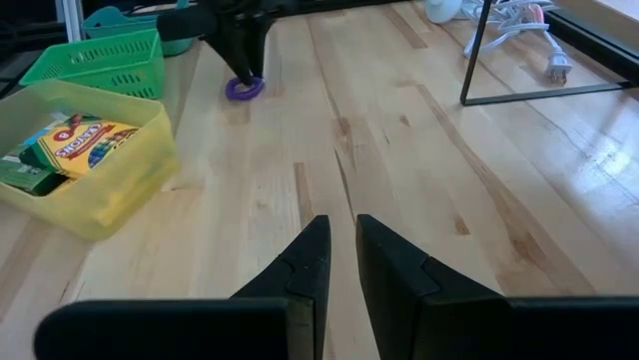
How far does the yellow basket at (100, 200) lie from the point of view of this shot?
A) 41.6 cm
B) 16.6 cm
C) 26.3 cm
C
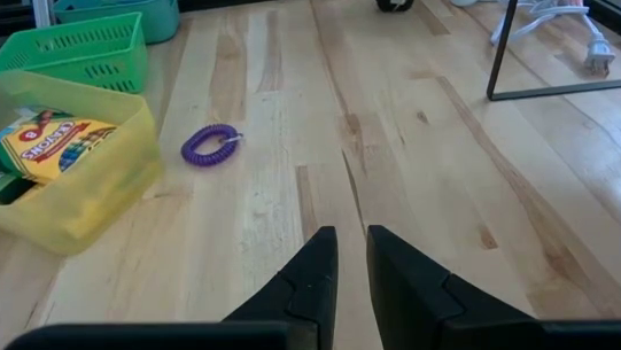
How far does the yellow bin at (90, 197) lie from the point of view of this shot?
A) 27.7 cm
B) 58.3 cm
A
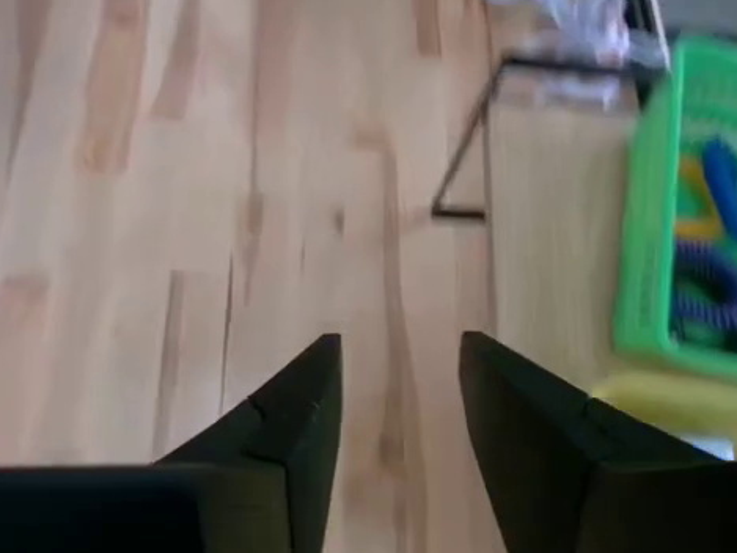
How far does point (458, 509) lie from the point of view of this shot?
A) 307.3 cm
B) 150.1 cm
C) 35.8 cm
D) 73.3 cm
C
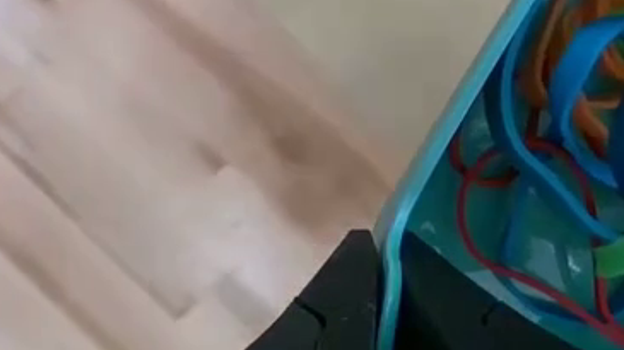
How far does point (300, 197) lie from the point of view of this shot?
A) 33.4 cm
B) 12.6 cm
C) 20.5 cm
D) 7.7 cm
A
